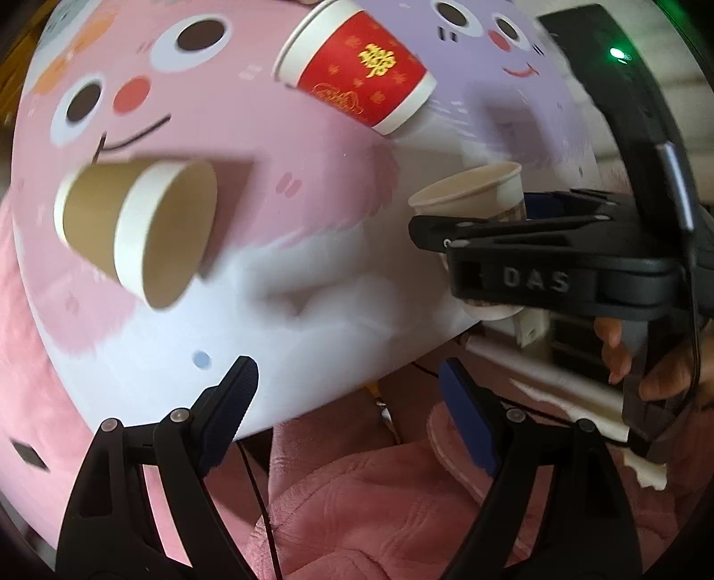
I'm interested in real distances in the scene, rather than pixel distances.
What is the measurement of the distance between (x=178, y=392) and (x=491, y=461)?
8.43 inches

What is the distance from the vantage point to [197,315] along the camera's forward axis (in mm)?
174

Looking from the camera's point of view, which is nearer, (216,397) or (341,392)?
(216,397)

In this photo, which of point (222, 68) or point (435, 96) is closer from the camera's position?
point (222, 68)

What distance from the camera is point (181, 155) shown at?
15.6cm

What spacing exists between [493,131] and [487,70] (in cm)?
9.3

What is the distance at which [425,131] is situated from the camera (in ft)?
0.68

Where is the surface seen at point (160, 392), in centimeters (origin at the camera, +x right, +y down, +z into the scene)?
(-15.4, 8.7, 17.0)

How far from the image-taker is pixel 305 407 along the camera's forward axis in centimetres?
20.6

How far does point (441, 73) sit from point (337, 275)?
0.23 metres

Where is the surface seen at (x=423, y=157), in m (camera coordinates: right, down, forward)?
(0.061, -0.108, 0.208)

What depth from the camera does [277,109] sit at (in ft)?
0.56

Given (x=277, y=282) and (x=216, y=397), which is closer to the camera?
(x=216, y=397)

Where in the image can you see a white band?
(138, 227)

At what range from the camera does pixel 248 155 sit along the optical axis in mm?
171

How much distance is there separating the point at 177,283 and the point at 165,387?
0.10 meters

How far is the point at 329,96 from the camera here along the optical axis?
14.7 cm

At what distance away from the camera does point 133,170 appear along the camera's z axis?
0.10 metres
